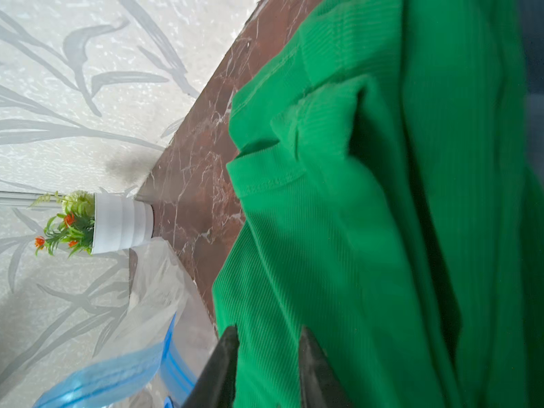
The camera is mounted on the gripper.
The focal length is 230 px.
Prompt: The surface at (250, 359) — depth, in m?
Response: 0.13

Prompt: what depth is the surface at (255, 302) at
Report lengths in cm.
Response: 13

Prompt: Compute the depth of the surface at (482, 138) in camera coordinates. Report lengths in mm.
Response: 69

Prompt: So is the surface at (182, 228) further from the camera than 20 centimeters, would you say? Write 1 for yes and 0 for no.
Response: 1

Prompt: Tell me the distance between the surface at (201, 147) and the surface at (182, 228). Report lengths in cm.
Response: 14

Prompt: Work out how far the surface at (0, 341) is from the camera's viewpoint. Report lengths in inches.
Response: 22

